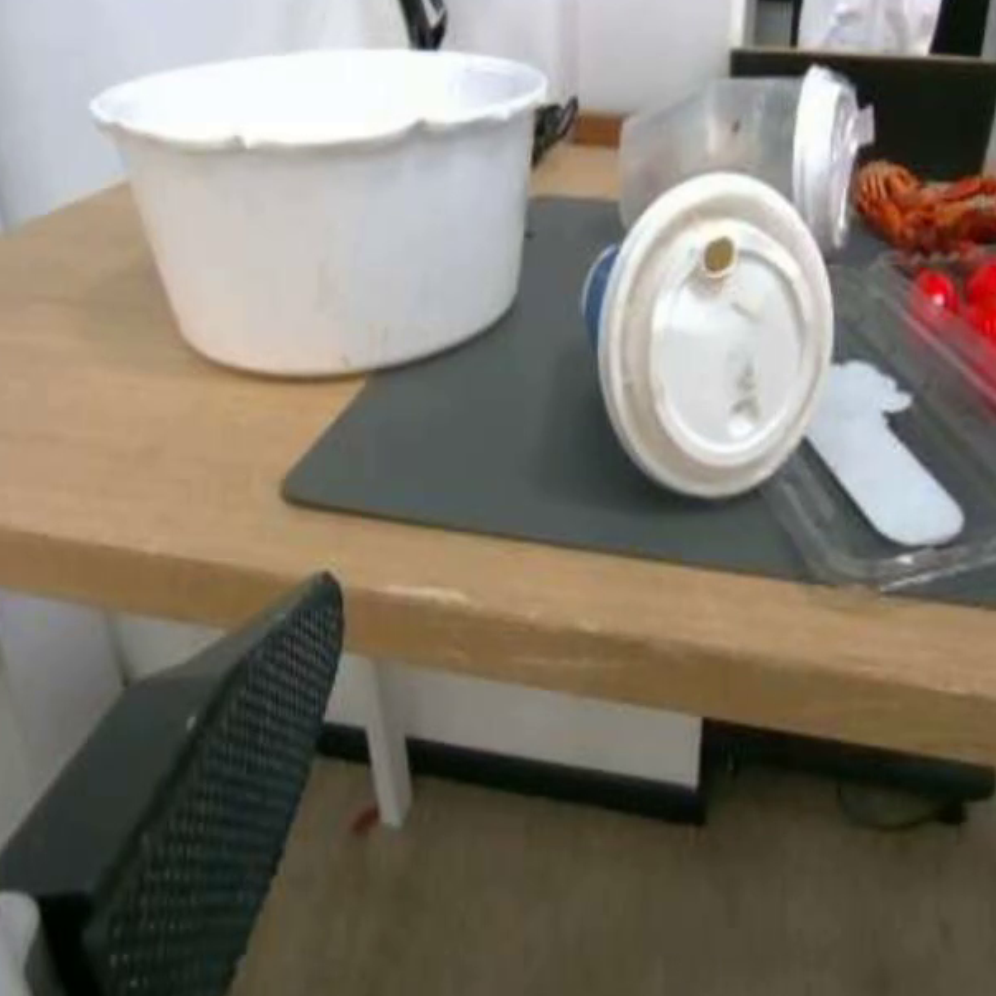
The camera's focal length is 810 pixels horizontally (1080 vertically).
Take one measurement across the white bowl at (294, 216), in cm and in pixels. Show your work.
Actual size ≈ 18.4 cm
Edge pixels: (146, 232), (527, 191)
Size in the image = √((527 - 146)² + (232 - 191)²) = 383 px
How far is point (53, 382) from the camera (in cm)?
39.6
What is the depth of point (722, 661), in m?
0.253
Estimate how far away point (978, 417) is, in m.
0.328
